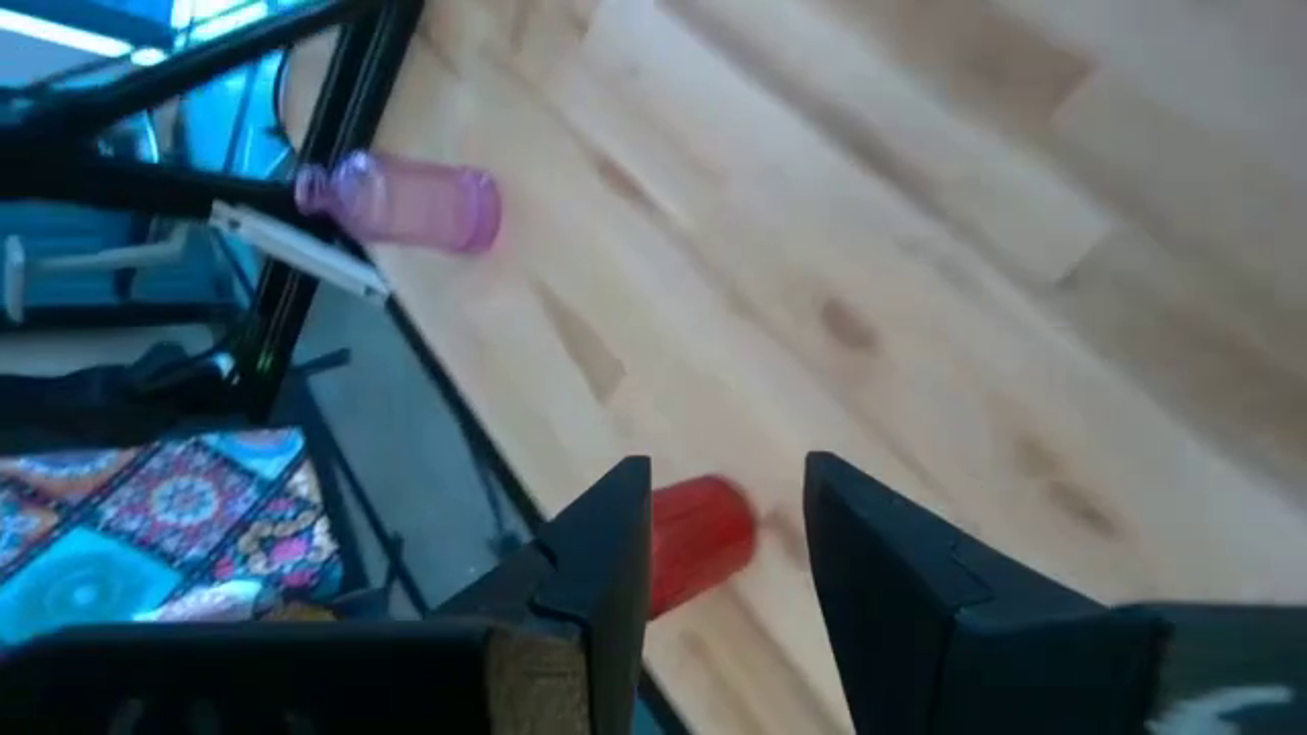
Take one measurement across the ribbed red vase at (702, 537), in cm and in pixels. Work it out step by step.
True size ≈ 6.5 cm
Endpoints: (701, 590), (705, 476)
Apparent size = √((705 − 701)² + (590 − 476)²) = 114 px
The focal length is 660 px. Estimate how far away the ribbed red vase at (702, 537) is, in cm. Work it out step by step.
Distance from the camera = focal length × true size / apparent size = 660 × 6.5 / 114 = 37.6 cm
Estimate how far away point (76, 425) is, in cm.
60.2
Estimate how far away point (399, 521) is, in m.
2.121
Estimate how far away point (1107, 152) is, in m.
0.267
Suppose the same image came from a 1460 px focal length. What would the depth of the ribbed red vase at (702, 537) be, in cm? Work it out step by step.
Distance from the camera = focal length × true size / apparent size = 1460 × 6.5 / 114 = 83.2 cm
